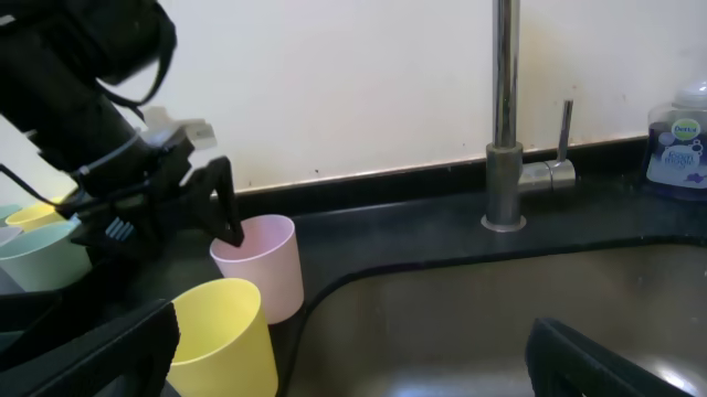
Would packing the faucet seen at <514, 178> away shrink the tally of items left of the gripper in the camera's view?
Options: no | yes
Answer:
no
Which way would a fan aimed from the yellow cup seen at <224, 360> at the faucet seen at <514, 178> push the air, left or right as seen by the camera?
Options: right | left
Answer:
right
Viewed upside down, would the yellow cup seen at <224, 360> look higher in the photo than the faucet seen at <514, 178>?
Options: no | yes
Answer:
yes
